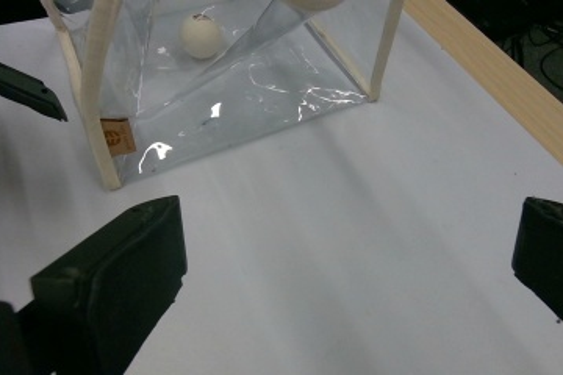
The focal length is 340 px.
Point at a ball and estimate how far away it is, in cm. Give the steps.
Location: (202, 35)
Edges: (180, 36), (222, 36)
Apparent span = 222 - 180 = 42 px
Physical span: about 4.4 cm
Depth = focal length * physical span / apparent span = 340 * 4.4 / 42 = 35.6 cm
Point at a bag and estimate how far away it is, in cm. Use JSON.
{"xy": [225, 86], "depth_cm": 32.8}
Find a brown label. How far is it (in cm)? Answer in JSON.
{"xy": [119, 136], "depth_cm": 24.3}
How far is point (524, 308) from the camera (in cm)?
24.4
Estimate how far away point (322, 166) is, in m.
0.292
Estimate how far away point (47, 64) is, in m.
0.320
